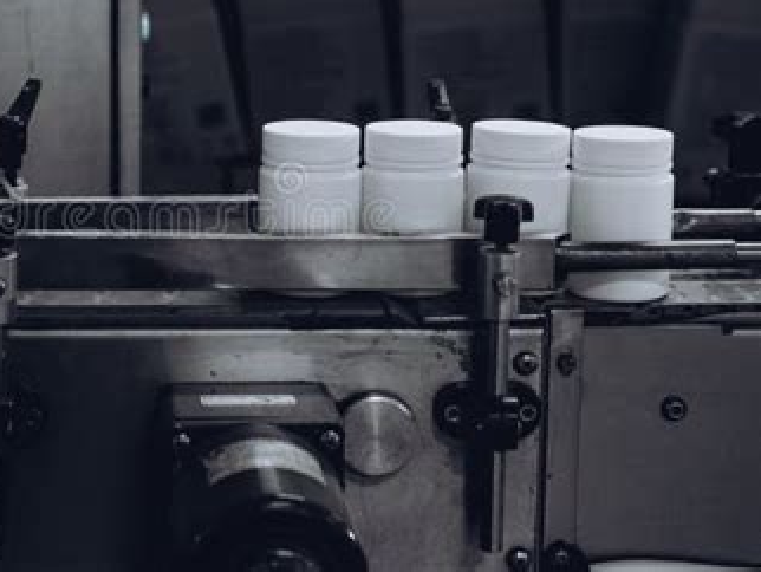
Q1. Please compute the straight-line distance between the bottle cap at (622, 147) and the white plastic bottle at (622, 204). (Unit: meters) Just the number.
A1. 0.03

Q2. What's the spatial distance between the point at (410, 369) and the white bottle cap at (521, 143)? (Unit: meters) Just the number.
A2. 0.15

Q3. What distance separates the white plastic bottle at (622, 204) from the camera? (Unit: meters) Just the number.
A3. 1.53

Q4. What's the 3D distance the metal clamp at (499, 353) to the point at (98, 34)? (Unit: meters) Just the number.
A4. 0.63

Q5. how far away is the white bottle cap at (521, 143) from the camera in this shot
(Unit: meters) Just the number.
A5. 1.53

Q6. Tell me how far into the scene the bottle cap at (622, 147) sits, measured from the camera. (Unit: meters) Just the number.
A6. 1.53

